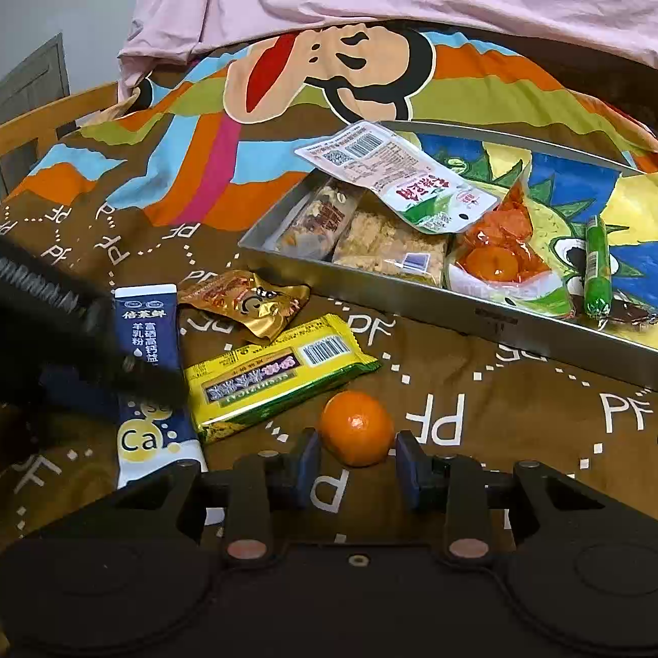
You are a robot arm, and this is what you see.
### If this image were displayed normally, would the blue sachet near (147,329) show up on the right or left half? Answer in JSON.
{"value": "left"}

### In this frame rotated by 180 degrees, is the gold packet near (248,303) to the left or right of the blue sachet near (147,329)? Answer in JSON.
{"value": "left"}

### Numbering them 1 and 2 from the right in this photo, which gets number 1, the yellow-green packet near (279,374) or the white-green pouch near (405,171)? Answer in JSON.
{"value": "the white-green pouch"}

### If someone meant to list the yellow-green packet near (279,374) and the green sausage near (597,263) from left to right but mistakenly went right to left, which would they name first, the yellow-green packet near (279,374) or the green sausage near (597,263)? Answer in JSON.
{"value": "the green sausage"}

